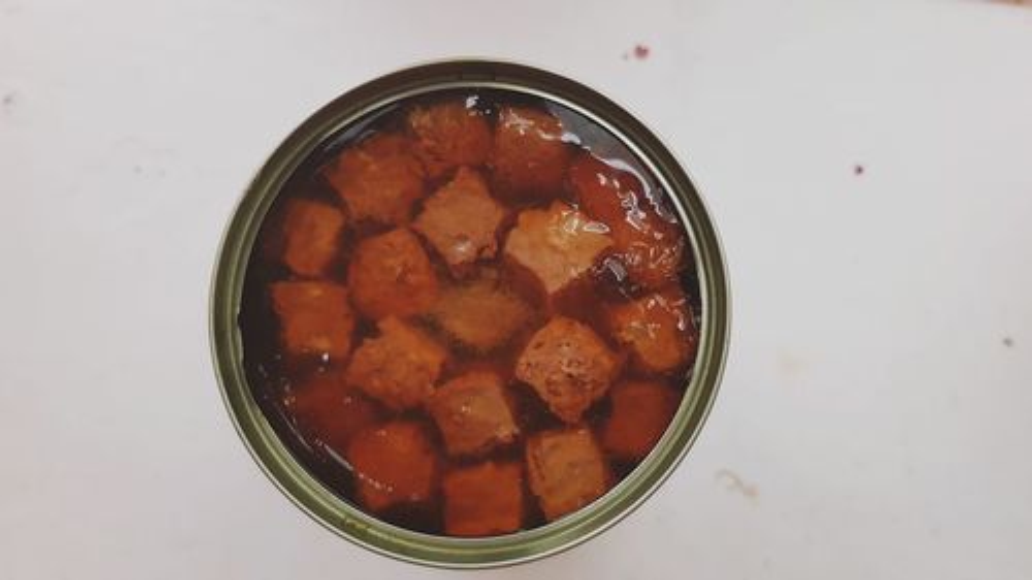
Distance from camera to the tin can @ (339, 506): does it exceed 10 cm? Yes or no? Yes
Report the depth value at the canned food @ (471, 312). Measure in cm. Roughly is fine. 24 cm.
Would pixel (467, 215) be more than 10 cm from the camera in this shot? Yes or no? Yes
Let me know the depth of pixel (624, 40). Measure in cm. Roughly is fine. It's about 27 cm away.
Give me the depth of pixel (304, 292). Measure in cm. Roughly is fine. About 24 cm from the camera.
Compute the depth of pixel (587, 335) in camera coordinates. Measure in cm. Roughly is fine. 24 cm from the camera.
